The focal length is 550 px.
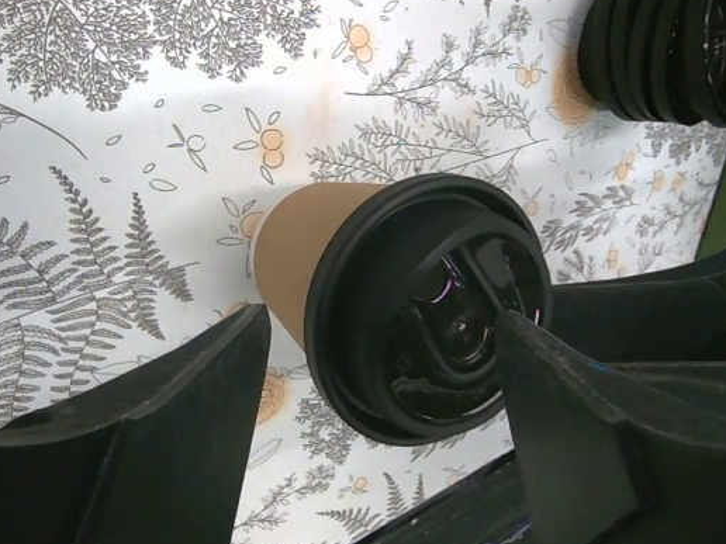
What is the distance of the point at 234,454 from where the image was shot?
121mm

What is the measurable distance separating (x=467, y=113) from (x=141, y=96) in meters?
0.159

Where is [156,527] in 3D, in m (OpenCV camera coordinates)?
(-0.030, 0.037, 0.082)

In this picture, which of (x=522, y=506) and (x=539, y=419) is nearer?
(x=539, y=419)

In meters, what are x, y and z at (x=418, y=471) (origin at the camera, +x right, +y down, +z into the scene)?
(0.034, 0.120, 0.333)

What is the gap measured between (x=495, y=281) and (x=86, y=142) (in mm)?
150

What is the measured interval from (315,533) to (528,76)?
0.276 meters

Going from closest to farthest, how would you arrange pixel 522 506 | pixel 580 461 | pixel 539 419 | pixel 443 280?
pixel 580 461 → pixel 539 419 → pixel 443 280 → pixel 522 506

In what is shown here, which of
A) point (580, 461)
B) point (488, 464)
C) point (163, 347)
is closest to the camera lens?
point (580, 461)

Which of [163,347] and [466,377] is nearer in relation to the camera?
[466,377]

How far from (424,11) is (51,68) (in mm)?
160

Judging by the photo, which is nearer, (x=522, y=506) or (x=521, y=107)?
(x=521, y=107)

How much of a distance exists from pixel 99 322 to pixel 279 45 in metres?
0.131

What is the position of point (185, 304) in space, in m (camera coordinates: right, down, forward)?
(-0.073, 0.013, 0.232)

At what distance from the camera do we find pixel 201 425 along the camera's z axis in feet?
0.330

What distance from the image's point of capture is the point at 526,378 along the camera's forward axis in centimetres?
11.8

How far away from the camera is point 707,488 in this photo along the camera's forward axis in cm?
5.2

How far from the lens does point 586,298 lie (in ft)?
0.738

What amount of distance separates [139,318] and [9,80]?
0.095 meters

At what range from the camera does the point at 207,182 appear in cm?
22.3

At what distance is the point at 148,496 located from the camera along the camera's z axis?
3.13 inches

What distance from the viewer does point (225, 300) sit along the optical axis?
0.789 feet

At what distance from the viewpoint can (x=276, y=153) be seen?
0.772 ft
